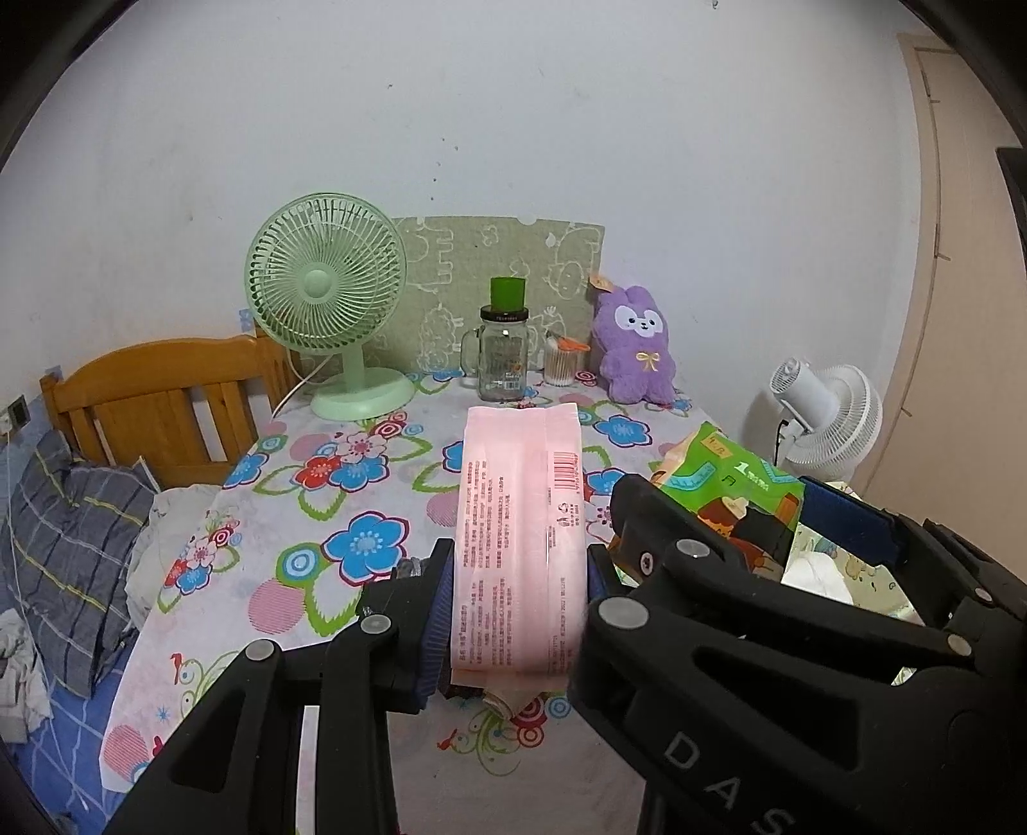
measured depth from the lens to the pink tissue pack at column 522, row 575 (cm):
10.5
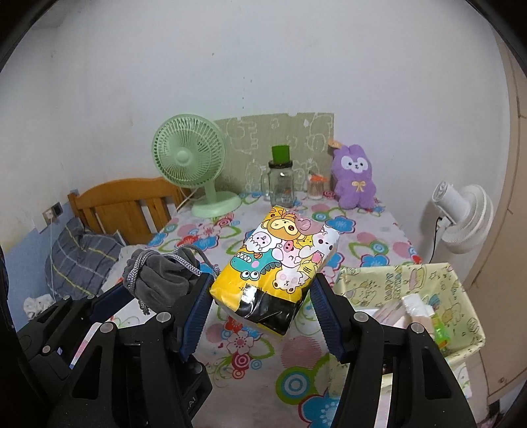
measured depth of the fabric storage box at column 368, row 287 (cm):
24.6
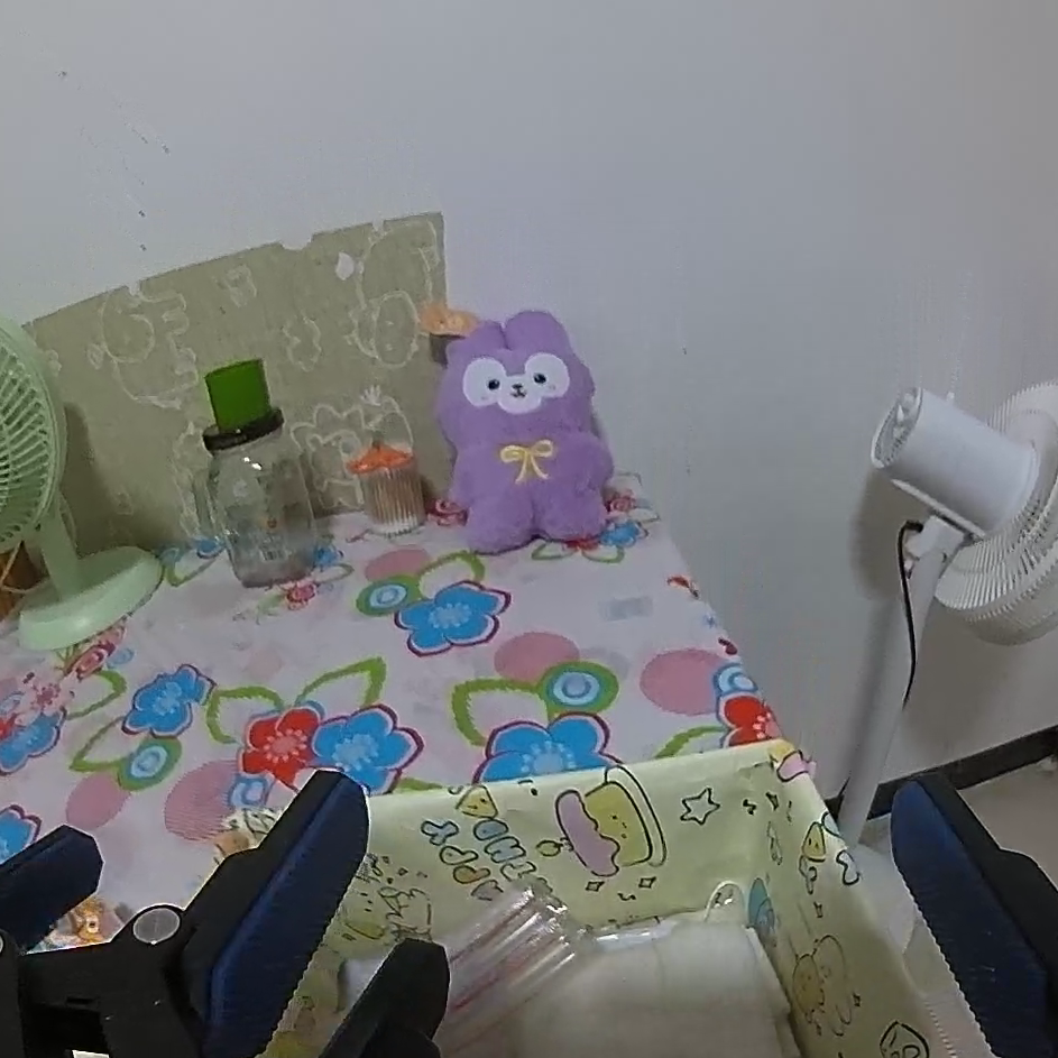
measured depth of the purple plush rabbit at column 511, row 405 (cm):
54.5
